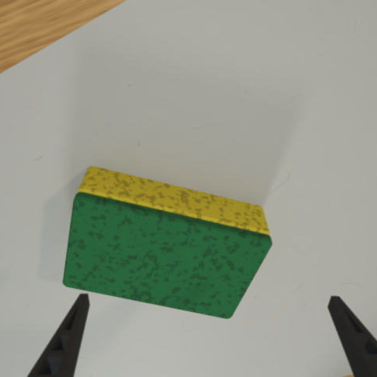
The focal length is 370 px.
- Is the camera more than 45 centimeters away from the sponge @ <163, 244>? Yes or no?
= no
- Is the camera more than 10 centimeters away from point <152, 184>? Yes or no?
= yes
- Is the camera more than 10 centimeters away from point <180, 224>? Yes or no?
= yes
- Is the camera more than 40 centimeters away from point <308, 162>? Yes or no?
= no
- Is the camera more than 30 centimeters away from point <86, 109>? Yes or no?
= no
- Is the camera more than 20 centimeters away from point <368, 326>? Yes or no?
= yes
